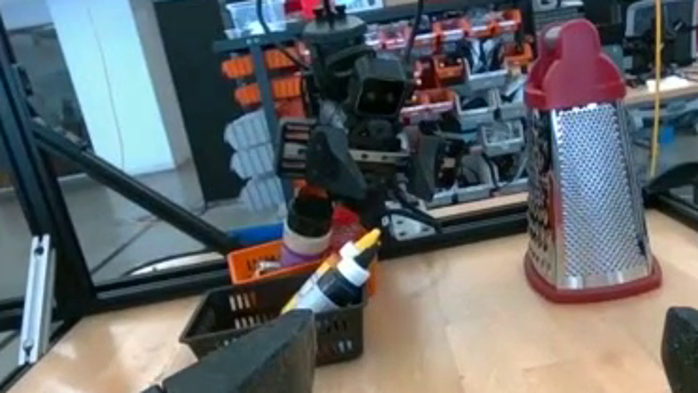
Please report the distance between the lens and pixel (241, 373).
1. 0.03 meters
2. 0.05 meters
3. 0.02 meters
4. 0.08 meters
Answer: 4.
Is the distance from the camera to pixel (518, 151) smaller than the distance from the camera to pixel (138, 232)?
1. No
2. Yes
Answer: 2.
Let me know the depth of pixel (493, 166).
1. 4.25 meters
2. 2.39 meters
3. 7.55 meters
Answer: 2.
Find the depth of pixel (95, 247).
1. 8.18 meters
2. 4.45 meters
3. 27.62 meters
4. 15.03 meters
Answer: 2.
